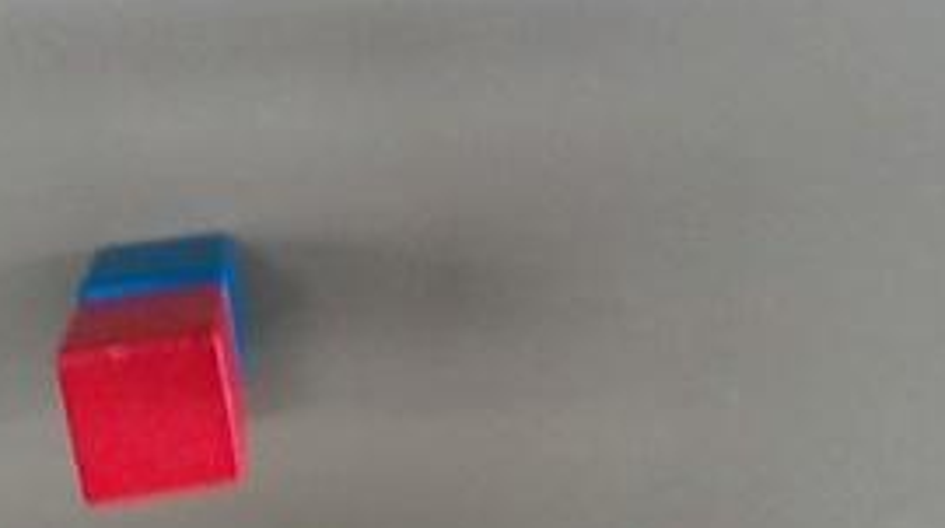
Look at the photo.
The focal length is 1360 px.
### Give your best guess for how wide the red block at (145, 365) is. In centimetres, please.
about 5.1 centimetres

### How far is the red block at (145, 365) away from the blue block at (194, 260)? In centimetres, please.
about 7.4 centimetres

